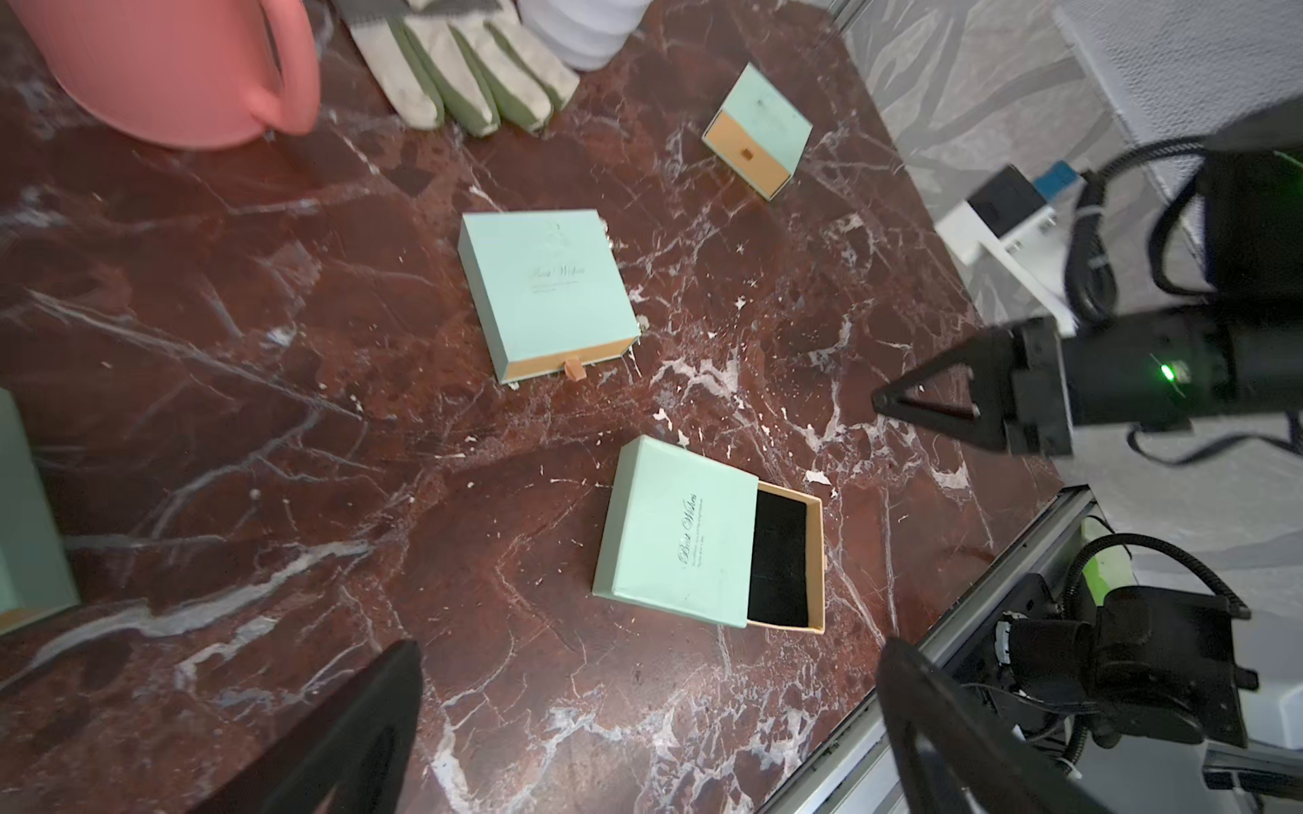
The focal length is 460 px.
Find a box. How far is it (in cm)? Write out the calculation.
Location: (712, 540)
Endpoints: (703, 620), (738, 470)
Span in pixels = sqrt((738 - 703)^2 + (620 - 470)^2) = 154 px
True span ≈ 9.2 cm
Depth = focal length * true span / span in pixels = 460 * 9.2 / 154 = 27.5 cm
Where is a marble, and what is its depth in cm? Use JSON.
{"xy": [314, 496], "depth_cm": 23.2}
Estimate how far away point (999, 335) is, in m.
0.261
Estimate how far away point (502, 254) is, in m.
0.280
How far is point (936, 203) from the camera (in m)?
0.663
